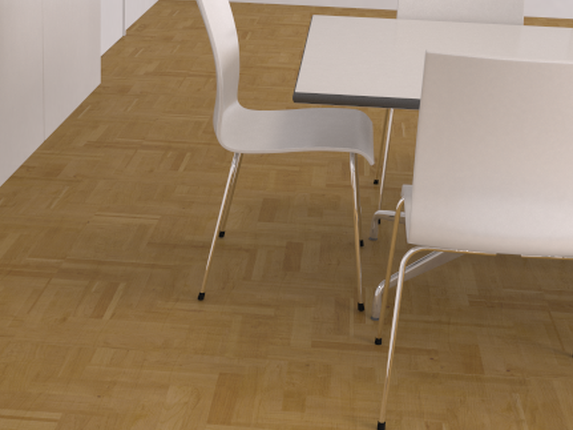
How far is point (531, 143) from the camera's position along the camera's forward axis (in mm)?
2580

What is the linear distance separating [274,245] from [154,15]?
15.0 feet

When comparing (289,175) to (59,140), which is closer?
(289,175)

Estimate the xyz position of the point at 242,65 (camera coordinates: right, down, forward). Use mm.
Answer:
(-251, -852, 6703)

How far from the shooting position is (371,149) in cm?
348

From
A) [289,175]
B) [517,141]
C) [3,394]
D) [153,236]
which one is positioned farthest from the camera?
[289,175]

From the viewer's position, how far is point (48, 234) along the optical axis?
13.1ft

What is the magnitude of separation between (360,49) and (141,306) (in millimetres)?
1004

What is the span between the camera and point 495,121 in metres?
2.56

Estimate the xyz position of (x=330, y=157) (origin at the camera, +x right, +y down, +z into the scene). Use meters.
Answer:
(0.19, -0.24, 5.01)

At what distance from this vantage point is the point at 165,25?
781 cm

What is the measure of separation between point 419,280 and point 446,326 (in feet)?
1.14

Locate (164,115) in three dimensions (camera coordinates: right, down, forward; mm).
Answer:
(-581, -474, 5567)

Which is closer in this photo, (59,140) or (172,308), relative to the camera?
(172,308)

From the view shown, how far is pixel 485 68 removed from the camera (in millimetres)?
2473

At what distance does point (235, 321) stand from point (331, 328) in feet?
0.90

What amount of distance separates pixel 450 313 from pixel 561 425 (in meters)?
0.67

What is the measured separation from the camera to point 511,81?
2.48 meters

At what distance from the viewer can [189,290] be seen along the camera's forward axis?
3.58 m

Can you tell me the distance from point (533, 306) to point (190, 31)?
455cm

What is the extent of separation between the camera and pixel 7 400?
2.89 metres

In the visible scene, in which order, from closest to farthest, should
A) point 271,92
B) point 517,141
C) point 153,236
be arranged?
point 517,141 < point 153,236 < point 271,92

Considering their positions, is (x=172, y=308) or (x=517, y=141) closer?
(x=517, y=141)
